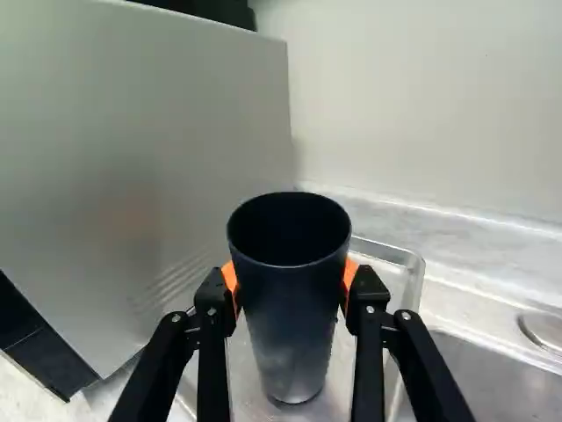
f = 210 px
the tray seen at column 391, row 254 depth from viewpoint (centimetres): 35.0
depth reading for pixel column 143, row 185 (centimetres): 18.5
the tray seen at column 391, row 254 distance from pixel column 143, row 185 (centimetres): 35.2
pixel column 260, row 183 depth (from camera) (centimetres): 31.9
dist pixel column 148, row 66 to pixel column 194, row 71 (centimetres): 4.2
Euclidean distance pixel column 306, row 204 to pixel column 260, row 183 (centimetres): 18.0
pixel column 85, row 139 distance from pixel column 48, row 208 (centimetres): 5.3
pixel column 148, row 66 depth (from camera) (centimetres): 16.6
